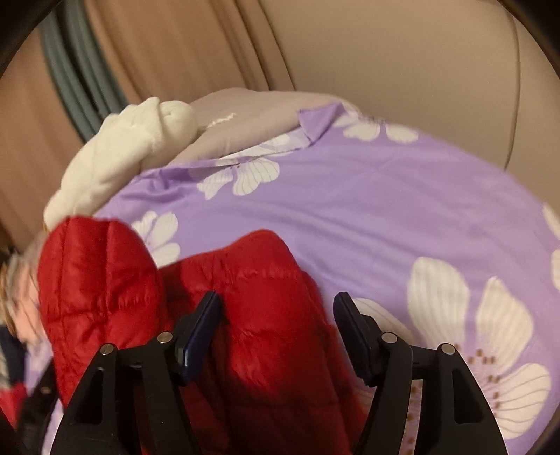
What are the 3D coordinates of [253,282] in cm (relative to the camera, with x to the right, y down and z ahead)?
(-1.5, 2.5, 12.4)

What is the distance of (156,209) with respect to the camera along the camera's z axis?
417 millimetres

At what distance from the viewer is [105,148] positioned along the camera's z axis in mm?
377

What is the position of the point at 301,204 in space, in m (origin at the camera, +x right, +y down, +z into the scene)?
(0.029, -0.047, 0.278)

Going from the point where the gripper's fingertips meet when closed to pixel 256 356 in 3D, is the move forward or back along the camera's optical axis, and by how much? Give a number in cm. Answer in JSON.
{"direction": "back", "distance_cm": 4.0}

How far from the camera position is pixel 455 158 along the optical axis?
23.7 centimetres

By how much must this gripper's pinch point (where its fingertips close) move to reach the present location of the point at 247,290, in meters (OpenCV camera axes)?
(-0.019, -0.008, -0.008)

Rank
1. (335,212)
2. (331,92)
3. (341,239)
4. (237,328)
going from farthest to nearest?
1. (331,92)
2. (335,212)
3. (341,239)
4. (237,328)

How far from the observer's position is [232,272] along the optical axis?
5.30 inches

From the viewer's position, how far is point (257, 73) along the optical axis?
1009mm

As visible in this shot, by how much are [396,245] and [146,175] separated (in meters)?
0.481

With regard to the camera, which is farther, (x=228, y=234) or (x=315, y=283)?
(x=228, y=234)

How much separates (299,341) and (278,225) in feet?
0.608

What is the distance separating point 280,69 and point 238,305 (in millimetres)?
1433

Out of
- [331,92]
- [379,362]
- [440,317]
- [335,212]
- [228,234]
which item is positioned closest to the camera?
[379,362]

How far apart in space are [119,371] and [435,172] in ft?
1.187

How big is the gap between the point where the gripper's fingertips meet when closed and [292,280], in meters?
0.016

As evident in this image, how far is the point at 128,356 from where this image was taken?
0.062 meters

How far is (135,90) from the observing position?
2.453ft

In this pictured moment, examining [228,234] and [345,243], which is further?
[228,234]

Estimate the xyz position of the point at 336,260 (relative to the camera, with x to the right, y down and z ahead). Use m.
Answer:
(0.057, 0.020, 0.208)

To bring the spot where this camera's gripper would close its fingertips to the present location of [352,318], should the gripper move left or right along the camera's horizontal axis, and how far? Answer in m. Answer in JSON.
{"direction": "right", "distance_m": 0.031}

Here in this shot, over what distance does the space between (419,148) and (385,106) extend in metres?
0.608

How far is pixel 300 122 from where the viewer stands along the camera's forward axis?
42.7 centimetres

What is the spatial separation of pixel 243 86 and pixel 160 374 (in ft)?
4.506

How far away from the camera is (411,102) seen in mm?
555
